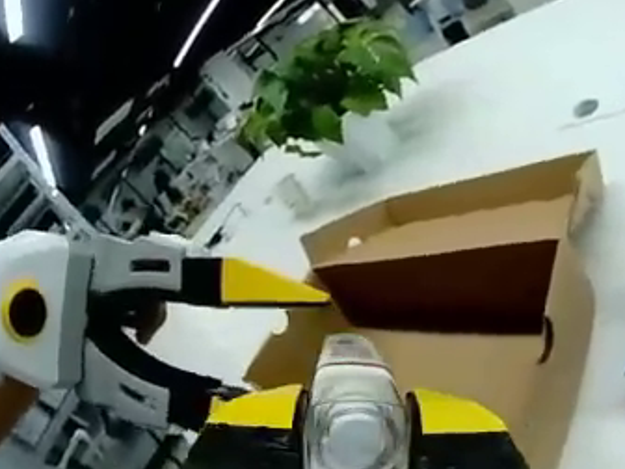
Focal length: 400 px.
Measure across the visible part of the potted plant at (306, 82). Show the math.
Actual size ≈ 24.6 cm
Opposite edges: (260, 73), (388, 98)
Apparent size = √((388 − 260)² + (98 − 73)²) = 130 px
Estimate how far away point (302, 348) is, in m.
0.41
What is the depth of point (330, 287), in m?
0.45
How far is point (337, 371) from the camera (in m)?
0.12
